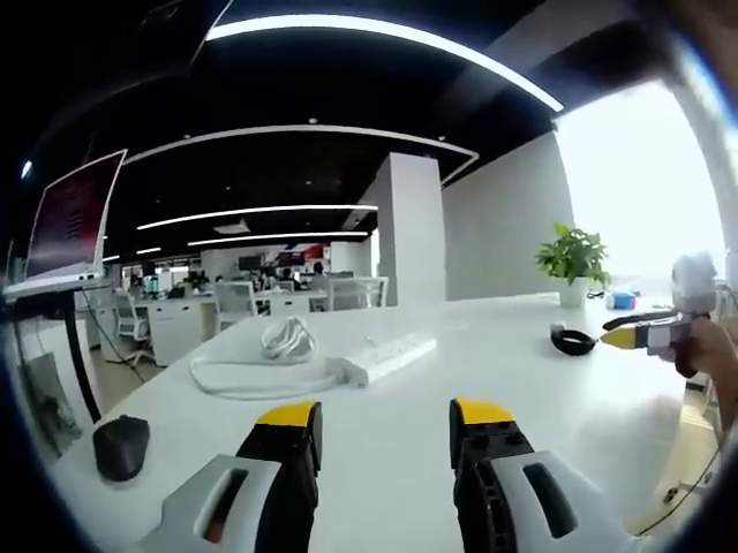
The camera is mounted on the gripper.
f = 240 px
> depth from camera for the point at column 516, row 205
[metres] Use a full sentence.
Relative to the camera, the point at column 516, row 205 sits at a depth of 2.486 m.
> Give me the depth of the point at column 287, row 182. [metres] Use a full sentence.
The distance between the lens and the point at column 287, row 182 is 3.774 m.
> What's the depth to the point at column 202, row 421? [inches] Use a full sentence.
From the viewpoint of this photo, the point at column 202, row 421 is 7.3 in away.
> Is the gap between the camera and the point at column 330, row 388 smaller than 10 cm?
no
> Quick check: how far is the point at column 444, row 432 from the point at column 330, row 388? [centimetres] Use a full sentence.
Going straight from the point at column 444, row 432 to the point at column 330, row 388 covers 16.1 cm.
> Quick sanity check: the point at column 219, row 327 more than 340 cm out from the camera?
no
